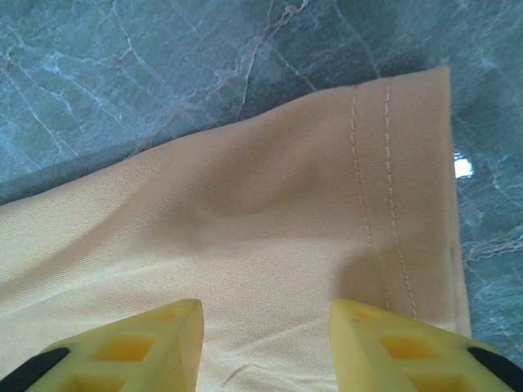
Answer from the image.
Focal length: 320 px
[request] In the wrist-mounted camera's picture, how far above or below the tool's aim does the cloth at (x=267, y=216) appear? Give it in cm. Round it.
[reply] 3 centimeters up
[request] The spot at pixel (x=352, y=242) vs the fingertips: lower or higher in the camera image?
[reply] higher
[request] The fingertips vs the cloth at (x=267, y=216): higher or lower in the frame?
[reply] lower
